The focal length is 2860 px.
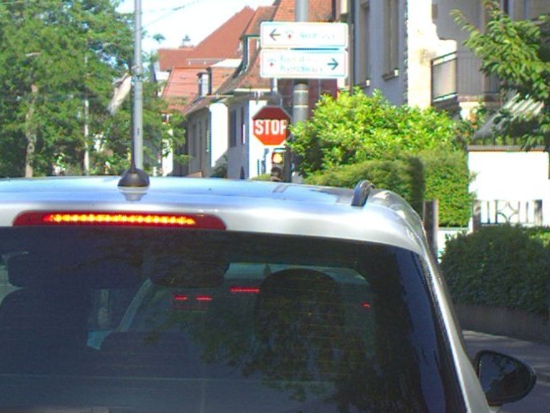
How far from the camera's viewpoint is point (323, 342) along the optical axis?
19.3 ft

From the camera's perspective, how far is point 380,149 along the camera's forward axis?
190 ft

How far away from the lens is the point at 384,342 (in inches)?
235

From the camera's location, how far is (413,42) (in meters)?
70.7
